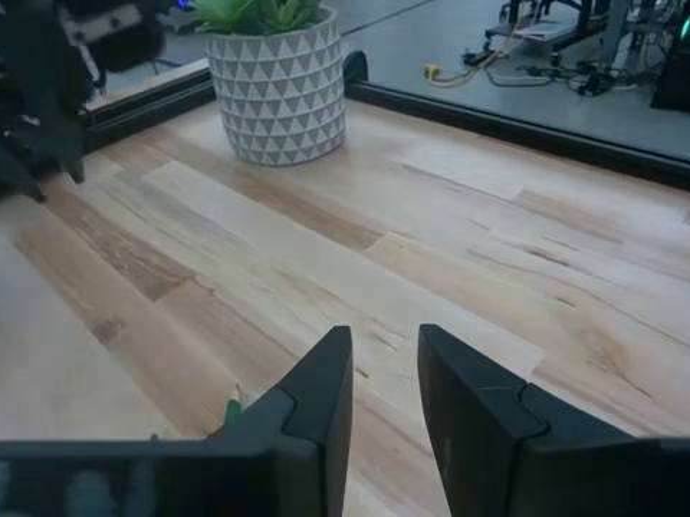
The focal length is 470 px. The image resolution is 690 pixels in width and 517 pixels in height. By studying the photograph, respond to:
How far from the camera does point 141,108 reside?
60.0cm

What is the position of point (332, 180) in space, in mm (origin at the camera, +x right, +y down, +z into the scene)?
(-12, -76, 452)

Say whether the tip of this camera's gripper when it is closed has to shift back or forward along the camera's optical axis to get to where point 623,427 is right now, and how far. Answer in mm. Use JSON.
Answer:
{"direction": "forward", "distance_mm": 130}

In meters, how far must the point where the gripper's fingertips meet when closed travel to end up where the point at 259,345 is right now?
0.205

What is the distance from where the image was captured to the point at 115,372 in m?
0.292

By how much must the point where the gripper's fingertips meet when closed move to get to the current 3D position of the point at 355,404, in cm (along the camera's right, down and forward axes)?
(-0.4, 6.3, 15.2)

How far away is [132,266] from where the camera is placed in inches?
14.71

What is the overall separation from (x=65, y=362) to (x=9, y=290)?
0.365 ft

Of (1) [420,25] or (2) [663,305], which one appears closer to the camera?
(2) [663,305]

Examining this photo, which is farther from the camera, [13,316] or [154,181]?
[154,181]

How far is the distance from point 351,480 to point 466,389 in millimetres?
177

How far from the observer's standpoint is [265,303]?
1.080 ft

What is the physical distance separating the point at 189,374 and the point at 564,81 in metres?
3.111

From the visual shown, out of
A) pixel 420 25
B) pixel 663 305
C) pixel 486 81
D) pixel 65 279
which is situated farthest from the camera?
pixel 420 25

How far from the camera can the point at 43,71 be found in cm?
21.3

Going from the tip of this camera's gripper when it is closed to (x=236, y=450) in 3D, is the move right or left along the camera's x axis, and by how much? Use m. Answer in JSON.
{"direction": "left", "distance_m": 0.018}

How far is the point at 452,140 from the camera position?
0.497 metres

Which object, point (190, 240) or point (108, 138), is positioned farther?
point (108, 138)

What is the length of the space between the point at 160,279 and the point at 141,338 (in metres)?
0.060

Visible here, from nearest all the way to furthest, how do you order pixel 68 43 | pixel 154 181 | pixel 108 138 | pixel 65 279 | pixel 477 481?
pixel 477 481 < pixel 68 43 < pixel 65 279 < pixel 154 181 < pixel 108 138

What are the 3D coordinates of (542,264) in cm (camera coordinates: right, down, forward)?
(14.2, 0.5, 33.6)

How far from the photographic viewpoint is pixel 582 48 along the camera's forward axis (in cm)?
313.4

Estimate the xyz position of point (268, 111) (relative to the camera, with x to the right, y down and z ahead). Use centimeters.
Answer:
(-7.2, -13.8, 43.7)

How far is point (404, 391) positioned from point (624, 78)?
10.177ft

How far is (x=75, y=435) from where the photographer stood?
0.850 feet

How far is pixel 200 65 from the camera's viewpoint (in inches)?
28.13

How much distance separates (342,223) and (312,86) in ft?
0.455
